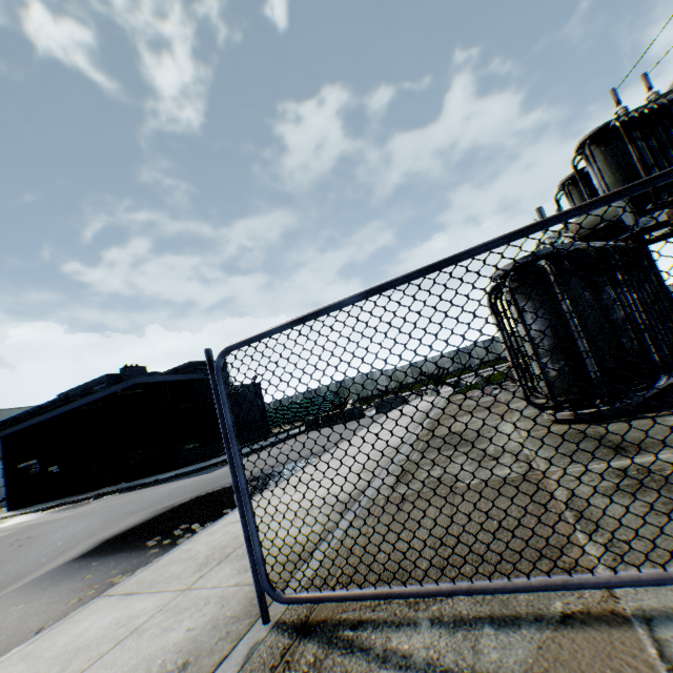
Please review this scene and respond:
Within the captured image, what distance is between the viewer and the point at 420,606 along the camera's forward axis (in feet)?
7.51

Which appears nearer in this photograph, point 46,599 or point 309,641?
point 309,641

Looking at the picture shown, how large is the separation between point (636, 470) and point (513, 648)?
2.61 m

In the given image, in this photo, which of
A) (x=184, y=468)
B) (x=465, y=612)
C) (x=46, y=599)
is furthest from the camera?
(x=184, y=468)

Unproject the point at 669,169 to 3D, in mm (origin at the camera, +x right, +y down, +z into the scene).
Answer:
(1783, -893, 1803)

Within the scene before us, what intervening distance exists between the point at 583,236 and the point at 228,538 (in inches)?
356

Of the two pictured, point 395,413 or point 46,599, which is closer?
point 46,599

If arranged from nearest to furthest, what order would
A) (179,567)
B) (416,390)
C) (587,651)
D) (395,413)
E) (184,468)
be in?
(587,651), (179,567), (395,413), (184,468), (416,390)

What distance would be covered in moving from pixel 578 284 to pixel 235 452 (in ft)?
20.6

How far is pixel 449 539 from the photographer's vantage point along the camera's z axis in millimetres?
3047

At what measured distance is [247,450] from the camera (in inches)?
769

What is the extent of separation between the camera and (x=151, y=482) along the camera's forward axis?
17703mm

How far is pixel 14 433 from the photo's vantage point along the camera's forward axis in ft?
86.6

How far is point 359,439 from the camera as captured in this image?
11125mm

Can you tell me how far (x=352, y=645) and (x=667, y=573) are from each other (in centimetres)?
179

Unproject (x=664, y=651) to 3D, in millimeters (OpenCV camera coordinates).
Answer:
(1489, 1431, 1529)

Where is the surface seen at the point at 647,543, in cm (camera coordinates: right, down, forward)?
(209, 139, 227)

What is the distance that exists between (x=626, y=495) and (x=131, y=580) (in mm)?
5563

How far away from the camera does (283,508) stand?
5.57 m

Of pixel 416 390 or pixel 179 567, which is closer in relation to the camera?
pixel 179 567

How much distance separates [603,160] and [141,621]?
13519 millimetres

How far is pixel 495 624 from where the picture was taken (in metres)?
1.96

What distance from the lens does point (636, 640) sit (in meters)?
1.62
